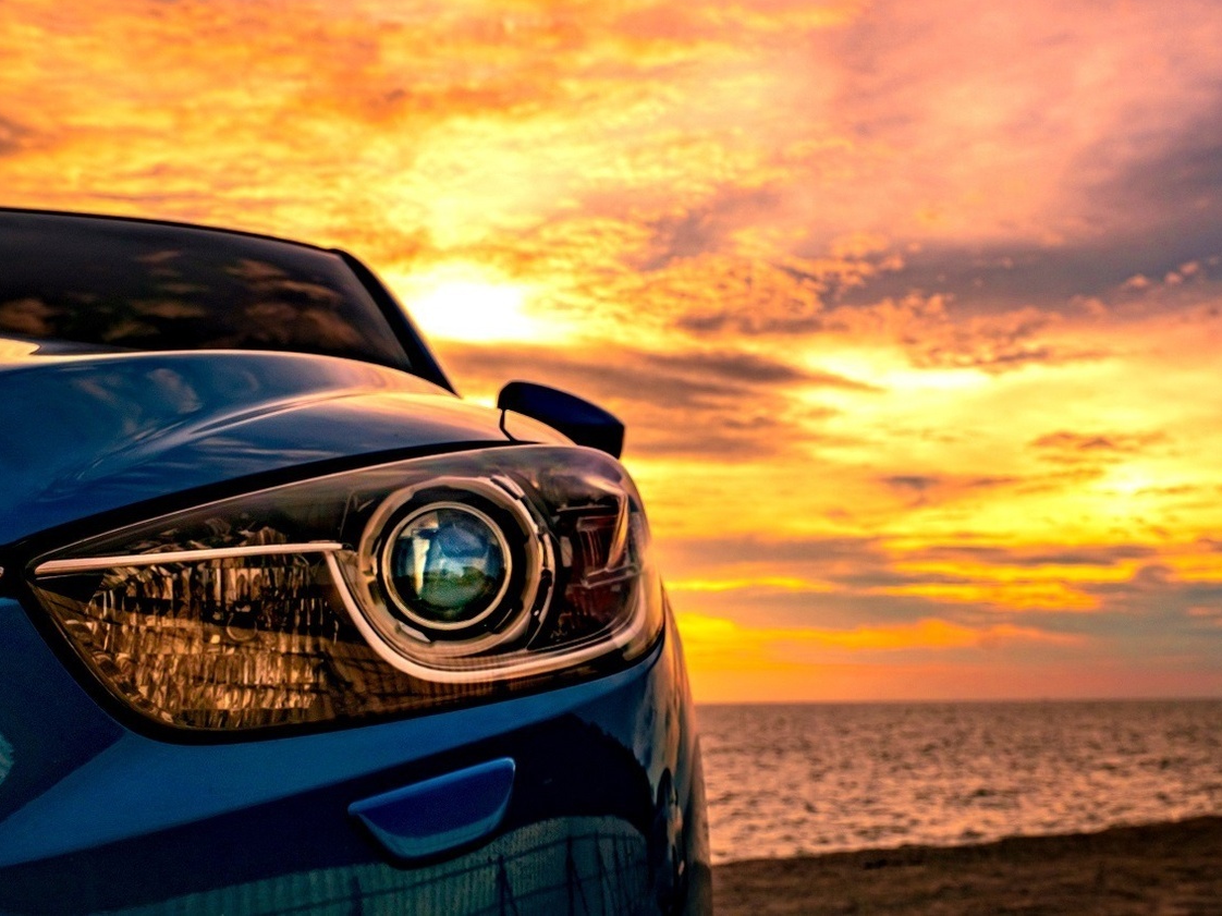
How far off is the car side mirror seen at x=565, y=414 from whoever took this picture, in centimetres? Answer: 264.3 cm
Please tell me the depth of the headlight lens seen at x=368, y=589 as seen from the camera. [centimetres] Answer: 168.7 cm
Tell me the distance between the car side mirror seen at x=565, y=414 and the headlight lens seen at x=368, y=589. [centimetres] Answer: 97.6 cm
